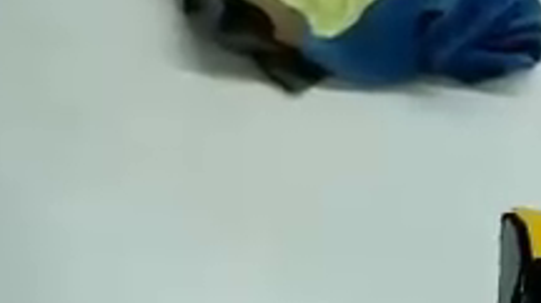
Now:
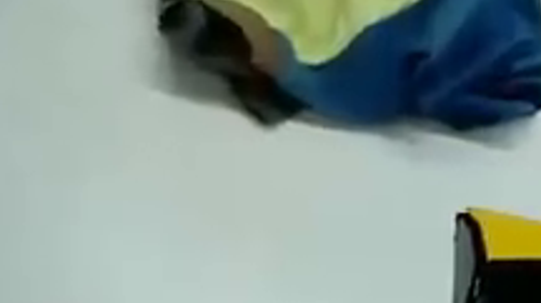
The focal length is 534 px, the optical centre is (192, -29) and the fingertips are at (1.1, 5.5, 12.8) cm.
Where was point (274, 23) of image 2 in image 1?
[289, 2]
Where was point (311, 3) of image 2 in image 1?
out of view
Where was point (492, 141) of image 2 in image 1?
[498, 90]
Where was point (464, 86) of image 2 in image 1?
[470, 43]
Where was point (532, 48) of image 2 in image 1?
[524, 9]
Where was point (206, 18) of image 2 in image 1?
[224, 3]
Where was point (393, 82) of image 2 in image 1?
[408, 42]
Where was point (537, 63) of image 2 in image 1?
[530, 22]
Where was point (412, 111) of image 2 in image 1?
[426, 68]
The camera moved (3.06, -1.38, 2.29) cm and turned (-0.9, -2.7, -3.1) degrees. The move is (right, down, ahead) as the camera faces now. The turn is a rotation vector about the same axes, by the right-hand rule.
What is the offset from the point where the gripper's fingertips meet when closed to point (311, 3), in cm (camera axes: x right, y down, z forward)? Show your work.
Same point in image 1: out of view, so can't triangulate
Depth by eye ~ 35.6 cm
Right of the camera ~ 8.1 cm
Down from the camera ~ 2.2 cm
From the fingertips = (right, down, depth) - fingertips = (8.1, 2.2, 35.6) - (1.1, 5.5, 12.8) = (7.0, -3.3, 22.8) cm
Between the fingers? no
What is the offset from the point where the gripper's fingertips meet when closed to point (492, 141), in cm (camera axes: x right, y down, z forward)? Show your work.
Same point in image 1: (498, 90)
Lens distortion: too large to triangulate
Depth by eye ~ 24.4 cm
Right of the camera ~ 16.1 cm
Down from the camera ~ 9.2 cm
From the fingertips = (right, down, depth) - fingertips = (16.1, 9.2, 24.4) - (1.1, 5.5, 12.8) = (15.0, 3.7, 11.6) cm
Between the fingers? no
